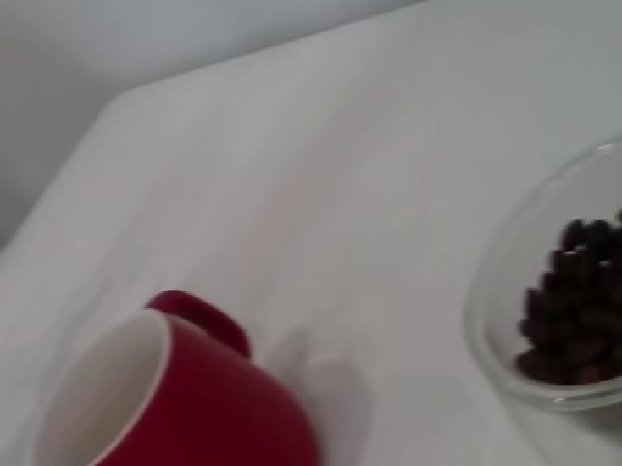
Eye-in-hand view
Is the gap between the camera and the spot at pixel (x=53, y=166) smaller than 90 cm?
Nope.
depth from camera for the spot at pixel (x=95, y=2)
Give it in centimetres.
Roughly 81.2 cm.
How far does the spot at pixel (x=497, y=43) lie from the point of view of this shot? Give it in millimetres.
Roughly 494 mm.
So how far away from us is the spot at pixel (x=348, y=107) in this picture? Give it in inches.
Roughly 22.1 in.
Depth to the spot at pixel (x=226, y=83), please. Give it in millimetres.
Roughly 710 mm.
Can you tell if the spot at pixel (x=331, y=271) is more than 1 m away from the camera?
Nope.
